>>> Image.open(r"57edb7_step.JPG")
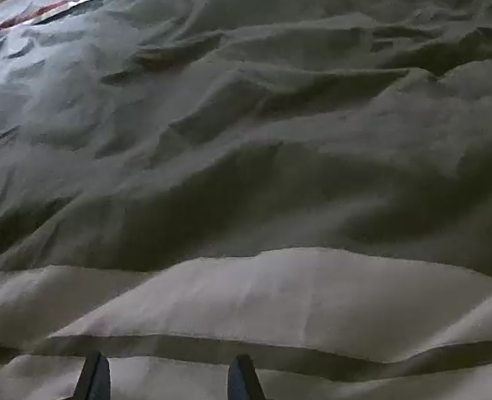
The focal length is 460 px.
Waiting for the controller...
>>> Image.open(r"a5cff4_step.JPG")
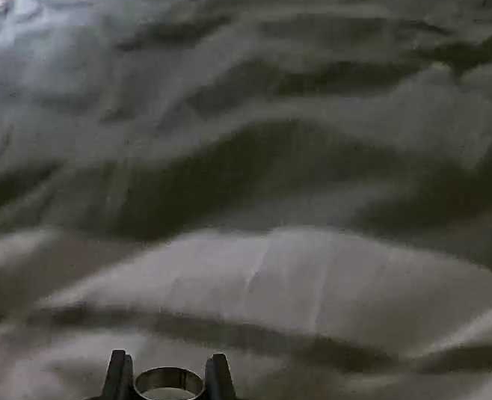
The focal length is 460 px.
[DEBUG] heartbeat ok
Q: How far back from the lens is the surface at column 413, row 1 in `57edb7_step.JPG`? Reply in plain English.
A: 41.0 centimetres from the camera.
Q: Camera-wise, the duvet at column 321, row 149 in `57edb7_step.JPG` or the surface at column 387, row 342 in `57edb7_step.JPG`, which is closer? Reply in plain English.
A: The surface at column 387, row 342 in `57edb7_step.JPG` is closest.
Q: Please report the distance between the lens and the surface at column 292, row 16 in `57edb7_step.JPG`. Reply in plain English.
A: About 42.4 centimetres from the camera.
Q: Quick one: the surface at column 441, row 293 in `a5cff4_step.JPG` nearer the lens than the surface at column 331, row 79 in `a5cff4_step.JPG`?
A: Yes.
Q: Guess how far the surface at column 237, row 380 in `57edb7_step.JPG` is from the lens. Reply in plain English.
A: The camera is 11.4 centimetres from the surface at column 237, row 380 in `57edb7_step.JPG`.
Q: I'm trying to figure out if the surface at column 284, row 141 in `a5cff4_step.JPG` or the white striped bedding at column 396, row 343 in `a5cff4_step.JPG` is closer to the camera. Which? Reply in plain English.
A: The white striped bedding at column 396, row 343 in `a5cff4_step.JPG`.
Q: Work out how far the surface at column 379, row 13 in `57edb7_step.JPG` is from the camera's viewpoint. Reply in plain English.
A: The depth is 38.9 centimetres.
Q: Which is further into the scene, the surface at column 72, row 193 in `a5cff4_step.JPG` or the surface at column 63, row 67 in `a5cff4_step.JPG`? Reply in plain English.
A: The farther one is the surface at column 63, row 67 in `a5cff4_step.JPG`.
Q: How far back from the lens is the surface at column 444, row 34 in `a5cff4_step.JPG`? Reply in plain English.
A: It's roughly 33.2 centimetres from the lens.
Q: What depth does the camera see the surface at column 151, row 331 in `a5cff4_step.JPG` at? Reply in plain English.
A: Depth: 15.0 centimetres.
